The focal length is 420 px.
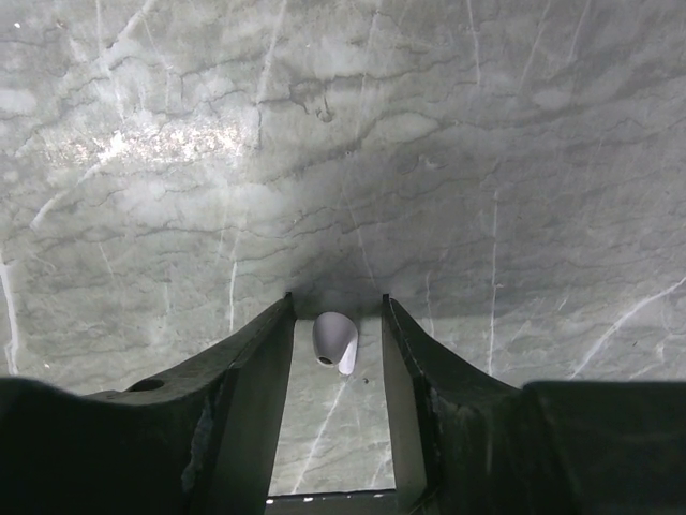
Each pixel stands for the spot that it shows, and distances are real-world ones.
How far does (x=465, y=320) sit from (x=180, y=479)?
0.383 ft

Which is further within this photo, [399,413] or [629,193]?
[629,193]

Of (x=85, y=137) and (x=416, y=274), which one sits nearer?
(x=85, y=137)

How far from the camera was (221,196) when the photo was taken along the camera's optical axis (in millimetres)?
127

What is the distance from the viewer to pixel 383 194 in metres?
0.13

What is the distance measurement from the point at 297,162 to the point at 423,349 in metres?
0.06

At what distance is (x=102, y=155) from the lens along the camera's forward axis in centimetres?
11.9

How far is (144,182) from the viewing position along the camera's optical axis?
0.406ft

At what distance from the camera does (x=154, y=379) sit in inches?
3.07

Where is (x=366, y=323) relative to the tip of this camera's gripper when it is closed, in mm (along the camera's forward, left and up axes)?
(6, -11, -7)

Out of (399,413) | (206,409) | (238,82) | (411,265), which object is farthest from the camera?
(411,265)

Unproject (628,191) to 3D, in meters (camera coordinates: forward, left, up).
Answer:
(0.128, -0.085, 0.019)

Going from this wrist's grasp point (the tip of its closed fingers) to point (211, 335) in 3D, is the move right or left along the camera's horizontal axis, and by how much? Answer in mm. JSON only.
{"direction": "left", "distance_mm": 47}

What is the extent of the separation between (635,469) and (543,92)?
10.6 cm

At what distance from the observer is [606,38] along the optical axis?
10.5 cm

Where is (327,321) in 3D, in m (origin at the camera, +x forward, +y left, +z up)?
(0.150, 0.008, -0.024)

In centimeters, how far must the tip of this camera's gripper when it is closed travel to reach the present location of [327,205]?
3.9

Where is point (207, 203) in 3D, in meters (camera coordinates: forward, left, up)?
(0.128, 0.044, 0.016)

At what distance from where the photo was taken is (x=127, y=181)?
4.85 inches

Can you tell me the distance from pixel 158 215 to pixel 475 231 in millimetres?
100

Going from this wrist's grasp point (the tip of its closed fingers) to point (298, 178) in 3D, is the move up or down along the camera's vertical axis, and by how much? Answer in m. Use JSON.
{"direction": "up", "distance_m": 0.041}

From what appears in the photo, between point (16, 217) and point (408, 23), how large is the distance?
0.422ft

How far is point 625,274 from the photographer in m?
0.14

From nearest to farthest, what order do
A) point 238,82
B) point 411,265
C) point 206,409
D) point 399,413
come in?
point 206,409 < point 399,413 < point 238,82 < point 411,265

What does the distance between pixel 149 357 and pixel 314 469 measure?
0.10 m

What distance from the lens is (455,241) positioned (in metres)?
0.14
